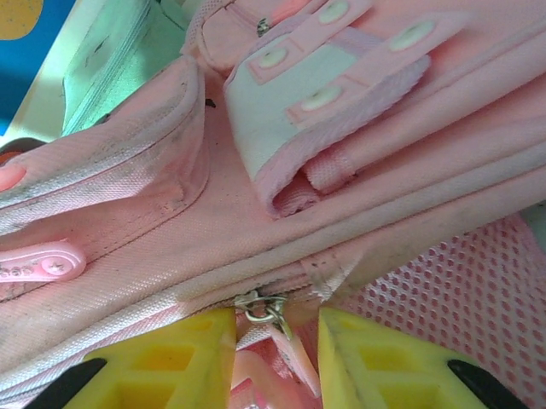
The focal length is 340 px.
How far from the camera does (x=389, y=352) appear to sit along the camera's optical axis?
7.1cm

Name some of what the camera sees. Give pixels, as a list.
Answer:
- metal zipper slider [260, 305]

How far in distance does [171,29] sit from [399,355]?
1.501 feet

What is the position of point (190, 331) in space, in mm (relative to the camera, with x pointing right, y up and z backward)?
(-18, -29, -75)

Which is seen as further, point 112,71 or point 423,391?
point 112,71

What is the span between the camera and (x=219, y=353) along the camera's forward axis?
71mm

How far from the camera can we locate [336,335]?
74 mm

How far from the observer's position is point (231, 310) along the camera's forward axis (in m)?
0.088

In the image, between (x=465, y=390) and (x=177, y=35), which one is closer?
(x=465, y=390)

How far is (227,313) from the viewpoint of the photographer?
0.085 m

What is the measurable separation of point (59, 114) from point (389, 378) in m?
0.735

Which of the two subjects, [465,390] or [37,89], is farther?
[37,89]

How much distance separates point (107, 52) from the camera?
42.0 cm

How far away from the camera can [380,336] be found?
7.3 cm

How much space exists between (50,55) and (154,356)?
0.680m

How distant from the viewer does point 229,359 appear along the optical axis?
80mm

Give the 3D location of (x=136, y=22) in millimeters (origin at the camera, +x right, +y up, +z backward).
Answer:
(-159, 214, -393)

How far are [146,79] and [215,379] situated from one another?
432 mm
